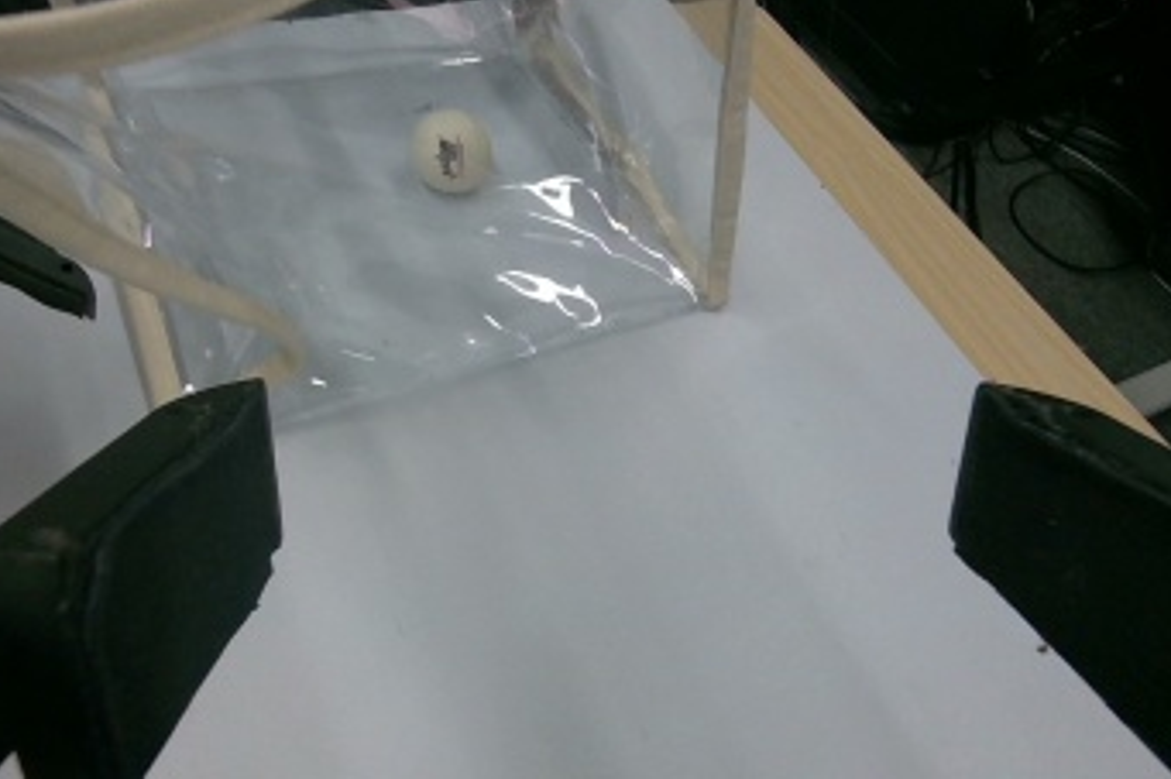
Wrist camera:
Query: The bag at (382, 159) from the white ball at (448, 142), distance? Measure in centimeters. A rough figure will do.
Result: About 5 centimeters, straight-line.
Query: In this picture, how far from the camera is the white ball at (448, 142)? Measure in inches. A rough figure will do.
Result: About 13 inches.
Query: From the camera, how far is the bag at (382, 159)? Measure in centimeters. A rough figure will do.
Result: I'd say 38 centimeters.
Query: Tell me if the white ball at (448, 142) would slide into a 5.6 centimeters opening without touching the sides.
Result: yes
